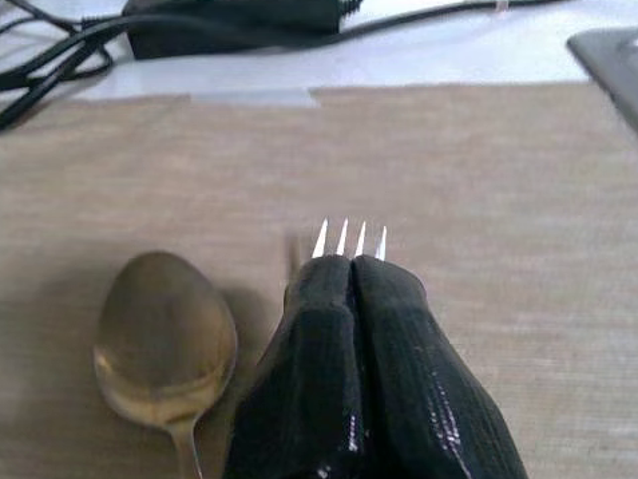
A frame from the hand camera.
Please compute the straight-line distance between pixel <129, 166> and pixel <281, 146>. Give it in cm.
7.1
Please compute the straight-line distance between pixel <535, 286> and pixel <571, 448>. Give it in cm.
5.6
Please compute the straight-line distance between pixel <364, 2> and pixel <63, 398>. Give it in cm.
30.0
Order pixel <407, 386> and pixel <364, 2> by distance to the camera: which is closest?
pixel <407, 386>
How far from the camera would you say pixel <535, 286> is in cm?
17.7
